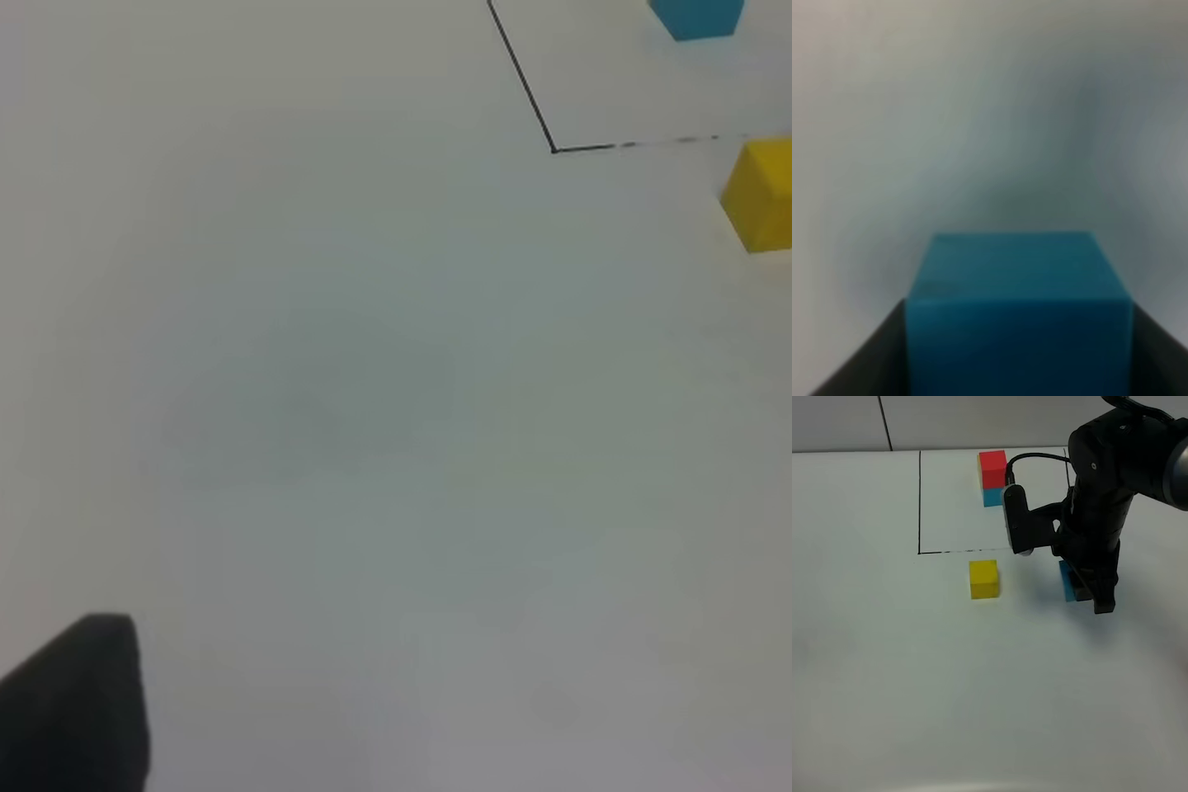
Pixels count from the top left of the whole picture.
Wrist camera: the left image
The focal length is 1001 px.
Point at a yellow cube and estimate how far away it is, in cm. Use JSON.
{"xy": [782, 194], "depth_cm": 48.0}
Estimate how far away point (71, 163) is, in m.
0.505
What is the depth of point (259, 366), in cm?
43.7
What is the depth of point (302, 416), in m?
0.424
